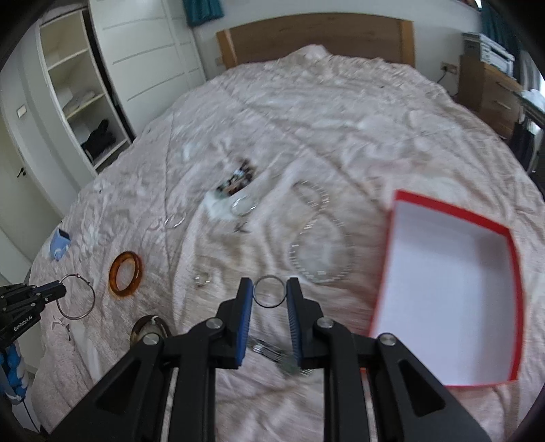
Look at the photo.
The camera sees point [432, 233] at a depth of 8 inches.
Of point [226, 216] and point [98, 237], the camera is farther from point [98, 237].
A string stretched from point [432, 233] to point [226, 216] would measure 11 inches.
The range from the camera to point [285, 278] is 8 inches.
Point [142, 211] appears at a camera distance of 13 inches.
Looking through the camera, point [208, 206] is about 12 inches away.
Point [107, 322] sits 9 inches from the camera.
The direct distance between point [142, 211] and point [107, 322] works out to 8 inches.
